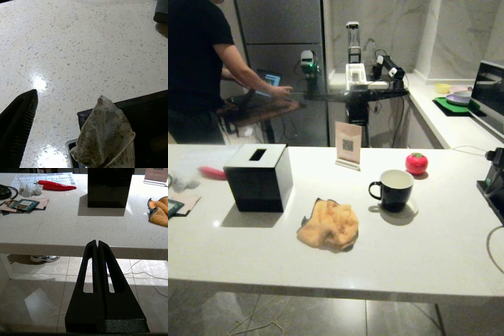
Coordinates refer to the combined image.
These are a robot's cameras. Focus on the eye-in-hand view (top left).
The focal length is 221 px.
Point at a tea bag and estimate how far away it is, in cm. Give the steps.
Position in the image: (105, 137)
Opposite edges: (76, 142), (133, 132)
Apparent size = √((133 - 76)² + (142 - 132)²) = 58 px
True size ≈ 3.4 cm
Depth = focal length · true size / apparent size = 221 · 3.4 / 58 = 13.0 cm
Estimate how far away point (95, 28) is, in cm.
29.7
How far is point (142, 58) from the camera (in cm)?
27.3
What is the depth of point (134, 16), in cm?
30.4
